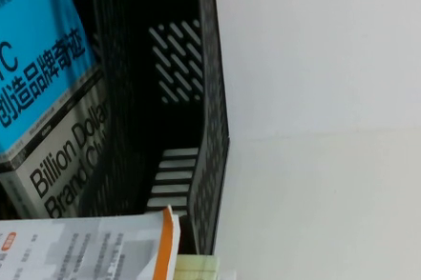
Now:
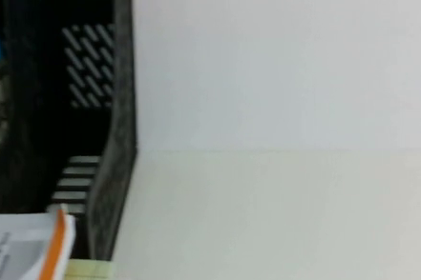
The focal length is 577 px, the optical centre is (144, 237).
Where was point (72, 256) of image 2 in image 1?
[179, 252]
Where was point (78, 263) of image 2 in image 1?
[187, 258]
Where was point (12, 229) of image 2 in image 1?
[124, 230]
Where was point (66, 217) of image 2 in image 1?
[172, 217]
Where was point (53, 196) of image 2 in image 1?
[153, 190]
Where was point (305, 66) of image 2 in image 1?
[396, 41]
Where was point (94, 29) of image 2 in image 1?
[179, 26]
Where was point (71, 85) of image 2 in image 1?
[160, 82]
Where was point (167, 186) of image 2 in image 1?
[259, 173]
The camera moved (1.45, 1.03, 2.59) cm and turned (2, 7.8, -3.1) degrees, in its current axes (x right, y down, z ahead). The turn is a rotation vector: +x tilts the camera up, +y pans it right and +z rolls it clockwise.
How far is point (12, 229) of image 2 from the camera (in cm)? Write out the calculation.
Match in image 1: (124, 230)
Lens distortion: small
Corrected for the turn = (124, 230) rotated by (-2, -7.8, 3.1) degrees = (44, 247)
Shift in x = 44 - 12 = 32 px
Pixels from centre = 44 - 144 = -100 px
Depth = (focal length * move right - pixels from centre * move ahead) / shift = (577 * 1.45 - (-100) * 2.59) / 32 = (836.65 - (-259)) / 32 = 1095.65 / 32 = 34.2 cm
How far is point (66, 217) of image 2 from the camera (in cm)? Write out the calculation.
Match in image 1: (172, 217)
Lens distortion: small
Corrected for the turn = (172, 217) rotated by (-2, -7.8, 3.1) degrees = (94, 237)
Shift in x = 94 - 66 = 28 px
Pixels from centre = 94 - 144 = -50 px
Depth = (focal length * move right - pixels from centre * move ahead) / shift = (577 * 1.45 - (-50) * 2.59) / 28 = (836.65 - (-129.5)) / 28 = 966.15 / 28 = 34.5 cm
